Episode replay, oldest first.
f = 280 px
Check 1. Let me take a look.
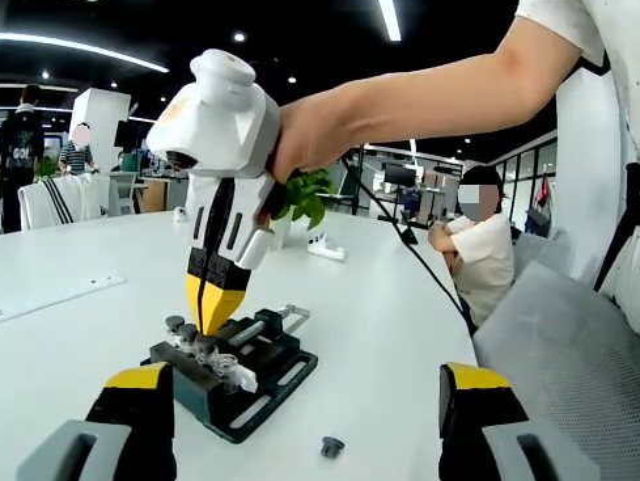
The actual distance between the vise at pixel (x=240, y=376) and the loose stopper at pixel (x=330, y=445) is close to 93 millimeters.
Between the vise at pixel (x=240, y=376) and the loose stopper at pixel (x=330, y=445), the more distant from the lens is the vise.
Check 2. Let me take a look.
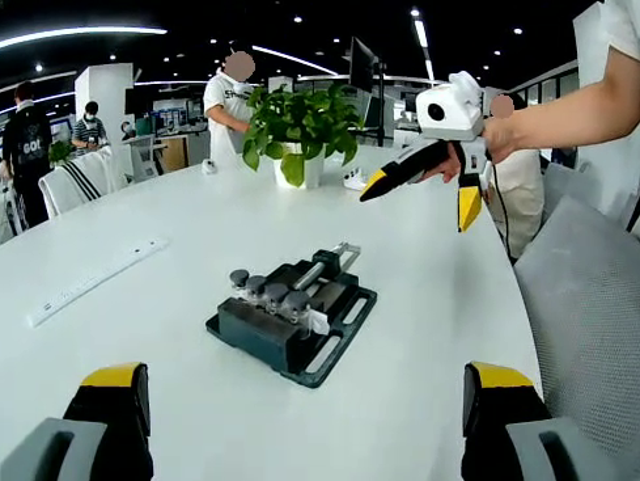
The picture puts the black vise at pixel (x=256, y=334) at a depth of 217 millimeters.
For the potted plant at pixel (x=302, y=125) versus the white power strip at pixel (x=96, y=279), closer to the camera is the white power strip.
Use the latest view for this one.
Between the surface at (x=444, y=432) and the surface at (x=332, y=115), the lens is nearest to the surface at (x=444, y=432).
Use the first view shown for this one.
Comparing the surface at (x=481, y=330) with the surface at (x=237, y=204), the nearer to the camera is the surface at (x=237, y=204).
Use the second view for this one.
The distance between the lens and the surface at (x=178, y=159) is 4189 millimeters.
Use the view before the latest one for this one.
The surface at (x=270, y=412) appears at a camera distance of 209 millimeters.
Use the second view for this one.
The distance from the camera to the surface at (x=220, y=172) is 1024 millimeters.
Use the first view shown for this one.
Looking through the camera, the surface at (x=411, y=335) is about 390 millimeters away.
